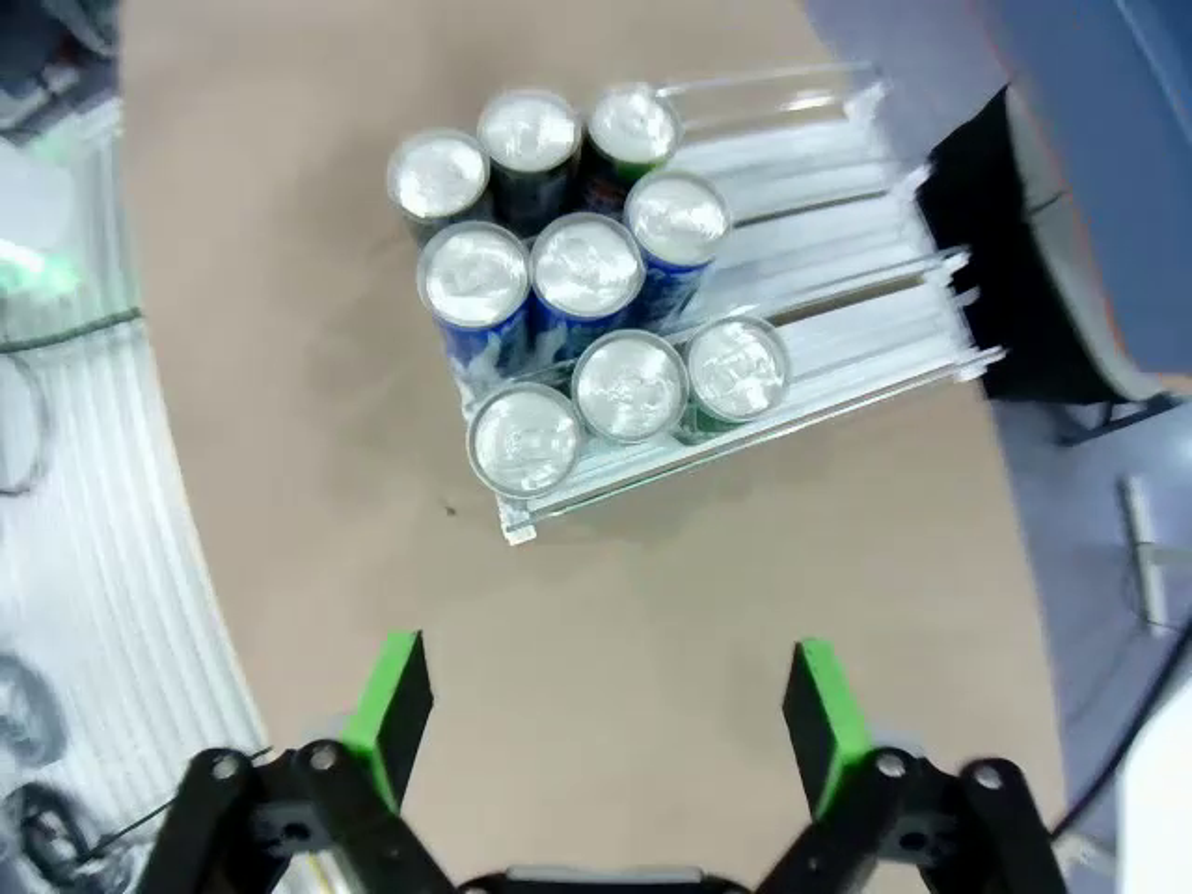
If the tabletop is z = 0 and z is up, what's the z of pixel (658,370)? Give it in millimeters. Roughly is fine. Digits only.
139
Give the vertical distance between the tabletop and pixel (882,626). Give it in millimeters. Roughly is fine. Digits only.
0
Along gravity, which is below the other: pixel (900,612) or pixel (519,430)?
pixel (900,612)
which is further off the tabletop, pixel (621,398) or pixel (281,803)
pixel (281,803)
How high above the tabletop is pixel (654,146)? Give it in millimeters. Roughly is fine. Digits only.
122
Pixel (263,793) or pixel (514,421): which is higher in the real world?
pixel (263,793)
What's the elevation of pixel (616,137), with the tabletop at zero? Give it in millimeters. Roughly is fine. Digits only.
124
